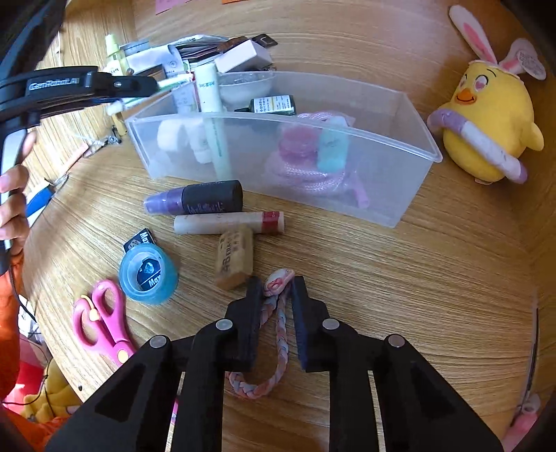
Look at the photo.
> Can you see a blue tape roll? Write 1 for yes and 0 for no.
1
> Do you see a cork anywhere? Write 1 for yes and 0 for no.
1
